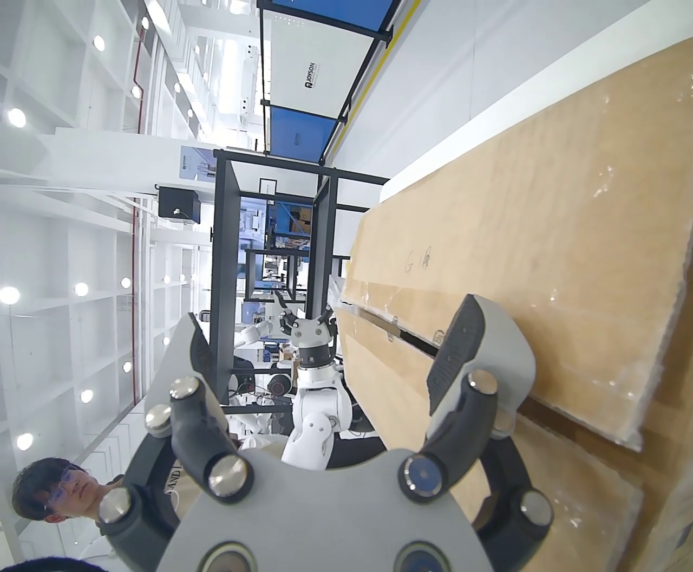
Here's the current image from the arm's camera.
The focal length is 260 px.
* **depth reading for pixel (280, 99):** 2.65 m.
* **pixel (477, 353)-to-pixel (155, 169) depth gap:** 2.98 m.
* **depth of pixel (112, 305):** 3.98 m.
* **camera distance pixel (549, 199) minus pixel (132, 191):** -2.97 m.
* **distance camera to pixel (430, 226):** 0.17 m.
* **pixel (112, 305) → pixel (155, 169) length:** 2.39 m.
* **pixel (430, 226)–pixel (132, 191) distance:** 4.05 m.
